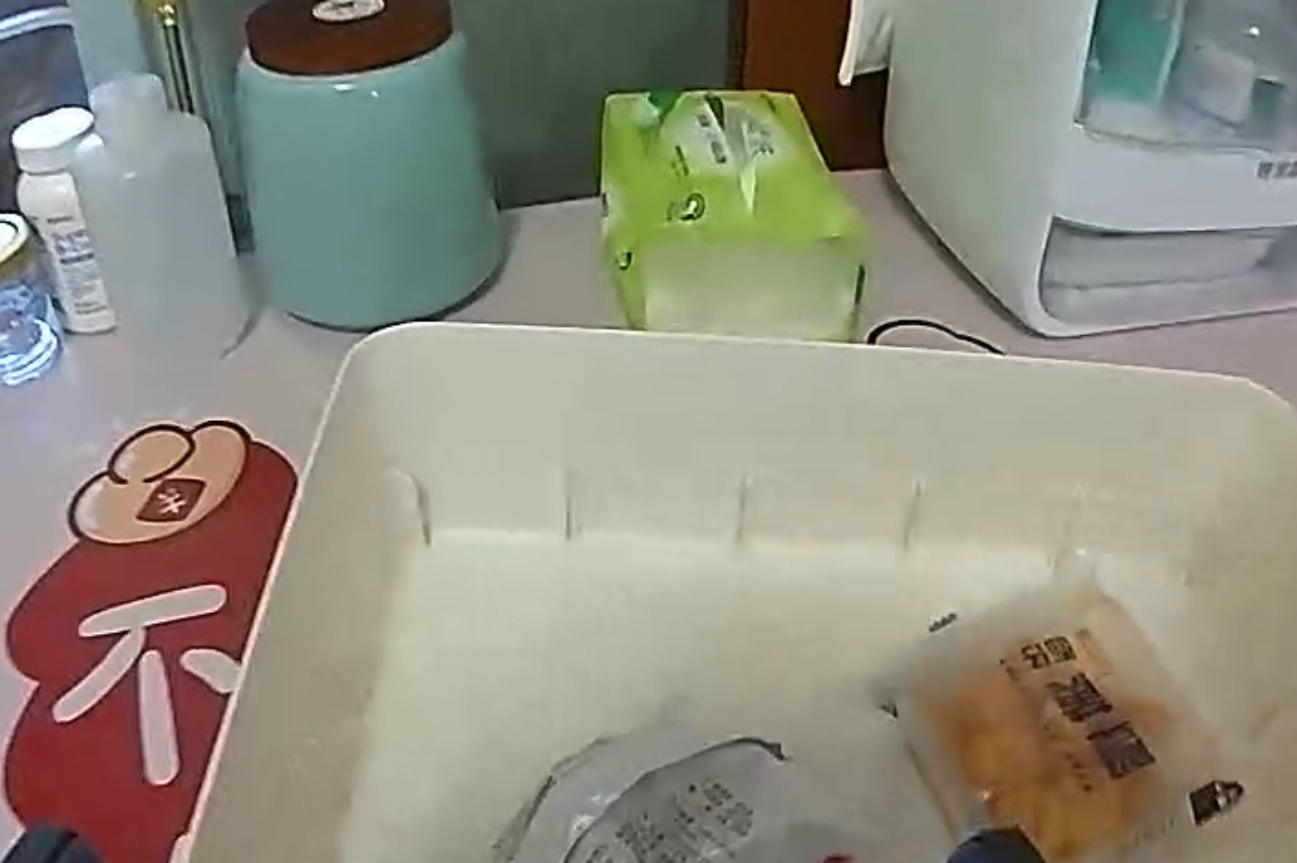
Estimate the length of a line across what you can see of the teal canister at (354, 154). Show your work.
True span ≈ 10.1 cm
Endpoints: (246, 177), (479, 128)
Span in pixels = √((479 − 246)² + (177 − 128)²) = 238 px
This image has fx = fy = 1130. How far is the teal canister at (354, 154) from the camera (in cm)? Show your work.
Depth = focal length × true span ÷ span in pixels = 1130 × 10.1 ÷ 238 = 48.0 cm
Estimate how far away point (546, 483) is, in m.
0.39
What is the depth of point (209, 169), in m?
0.45
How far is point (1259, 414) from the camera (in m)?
0.32
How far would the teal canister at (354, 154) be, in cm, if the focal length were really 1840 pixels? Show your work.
Depth = focal length × true span ÷ span in pixels = 1840 × 10.1 ÷ 238 = 78.1 cm
